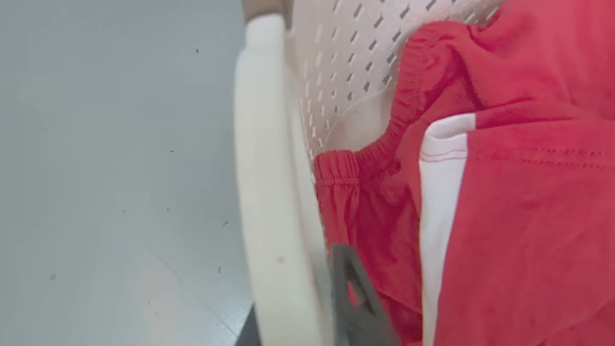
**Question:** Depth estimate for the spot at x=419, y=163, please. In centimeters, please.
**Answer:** 16.6 centimeters

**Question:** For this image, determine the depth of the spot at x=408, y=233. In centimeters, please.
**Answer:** 17.3 centimeters

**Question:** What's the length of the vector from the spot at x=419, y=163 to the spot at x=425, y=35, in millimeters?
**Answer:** 53 millimeters

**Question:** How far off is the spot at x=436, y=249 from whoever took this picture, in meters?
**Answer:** 0.161 meters

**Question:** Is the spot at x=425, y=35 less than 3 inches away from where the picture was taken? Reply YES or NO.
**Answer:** NO

